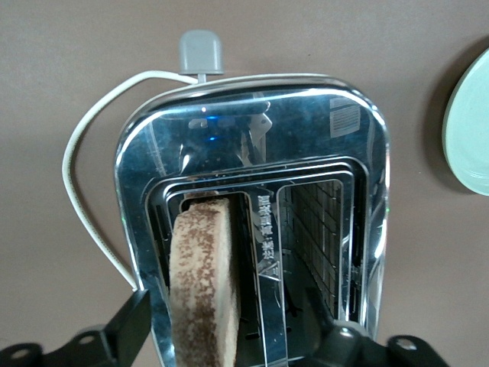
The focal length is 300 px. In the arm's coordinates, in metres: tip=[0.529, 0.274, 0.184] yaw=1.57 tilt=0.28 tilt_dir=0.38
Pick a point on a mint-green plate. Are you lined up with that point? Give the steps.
Mint-green plate: at (466, 124)
Going straight down, the gripper lands at: (228, 298)
Error right in the picture ≈ 0.294 m
Error up in the picture ≈ 0.061 m
Picture right, in the arm's axes = (cos(yaw), sin(yaw)) = (cos(1.57), sin(1.57)) = (0.001, 1.000)
Picture up, in the arm's axes = (-sin(yaw), cos(yaw)) = (-1.000, 0.001)
Move = error right · picture right + error up · picture up = 0.294 · (0.001, 1.000) + 0.061 · (-1.000, 0.001) = (-0.061, 0.294) m
New position = tip + move = (0.529, 0.274) + (-0.061, 0.294) = (0.468, 0.568) m
Length of the move = √((-0.061)² + 0.294²) = 0.300 m
Lined up (within 0.02 m)? 0.300 ≥ 0.02, so no
